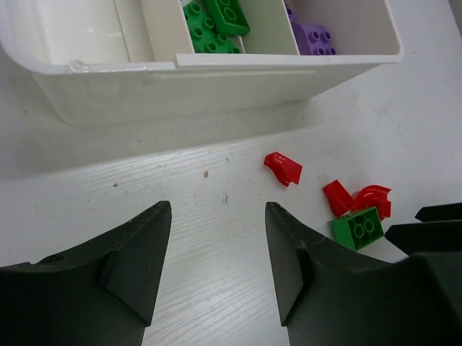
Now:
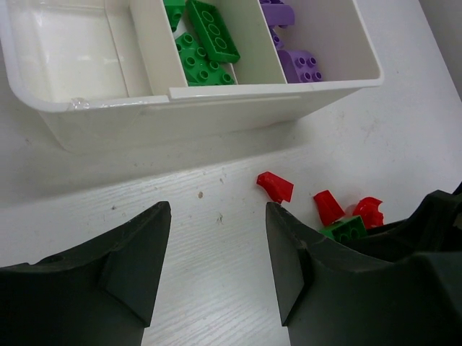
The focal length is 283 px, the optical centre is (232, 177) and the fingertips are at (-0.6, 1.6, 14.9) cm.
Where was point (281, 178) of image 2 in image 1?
[289, 159]
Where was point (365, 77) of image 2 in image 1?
[385, 52]
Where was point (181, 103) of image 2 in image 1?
[188, 72]
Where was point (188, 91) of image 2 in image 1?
[196, 59]
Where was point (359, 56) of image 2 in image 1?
[378, 30]
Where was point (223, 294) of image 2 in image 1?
[227, 276]
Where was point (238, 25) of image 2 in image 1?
out of view
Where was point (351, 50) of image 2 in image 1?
[370, 24]
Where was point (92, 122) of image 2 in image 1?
[92, 90]
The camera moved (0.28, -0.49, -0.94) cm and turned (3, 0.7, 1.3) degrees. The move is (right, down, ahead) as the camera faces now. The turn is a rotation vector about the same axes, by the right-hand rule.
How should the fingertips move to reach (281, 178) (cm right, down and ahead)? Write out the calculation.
Same point in image 1: (289, 159)
Lens distortion: small
Corrected for the turn = (289, 159) rotated by (-3, -0.7, -1.3) degrees = (285, 173)
Shift in y = 173 - 178 = -5 px, too small to triangulate
Depth by eye ≈ 26.7 cm
Right of the camera = (x - centre x) · depth / focal length = (281 - 232) · 26.7 / 283 = 4.6 cm
Down from the camera = (y - centre y) · depth / focal length = (178 - 177) · 26.7 / 283 = 0.1 cm
Offset = (right, down, depth) - fingertips = (4.6, 0.1, 26.7) - (-0.6, 1.6, 14.9) = (5.2, -1.5, 11.8) cm
If I closed now, would that point be between the fingertips? no
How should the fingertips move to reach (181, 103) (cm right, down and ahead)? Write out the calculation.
Same point in image 1: (188, 72)
Lens distortion: small
Corrected for the turn = (188, 72) rotated by (-3, -0.7, -1.3) degrees = (183, 89)
Shift in y = 89 - 103 = -14 px
Pixels from centre = 89 - 177 = -88 px
Depth = (focal length · move down - pixels from centre · move ahead) / shift = (283 · (-0.49) - (-88) · (-0.94)) / (-14) = (-138.67 - 82.72) / (-14) = -221.39 / (-14) = 15.8 cm
Right of the camera = (x - centre x) · depth / focal length = (181 - 232) · 15.8 / 283 = -2.8 cm
Down from the camera = (y - centre y) · depth / focal length = (103 - 177) · 15.8 / 283 = -4.1 cm
Offset = (right, down, depth) - fingertips = (-2.8, -4.1, 15.8) - (-0.6, 1.6, 14.9) = (-2.2, -5.7, 0.9) cm
If I closed now, would that point be between the fingertips? no
